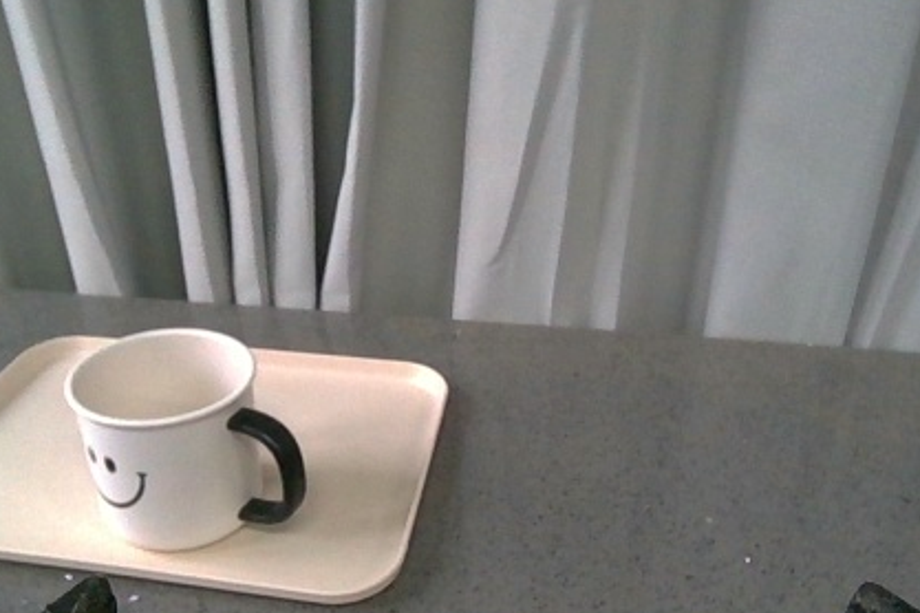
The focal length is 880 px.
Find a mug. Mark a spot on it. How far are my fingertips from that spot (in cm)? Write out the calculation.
Where the fingertips would meet: at (477, 607), depth ≈ 10.0 cm
Mug: at (159, 400), depth ≈ 50.1 cm
Ahead = object depth − fingertip depth = 50.1 − 10.0 = 40.1 cm
Right of the fingertips ≈ -15.0 cm
Down from the fingertips ≈ -2.8 cm
Distance = √(ahead² + right² + down²) = √(40.1² + (-15.0)² + (-2.8)²) = 42.9 cm
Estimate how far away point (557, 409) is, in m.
0.58
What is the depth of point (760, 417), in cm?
57.3
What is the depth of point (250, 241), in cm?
68.5
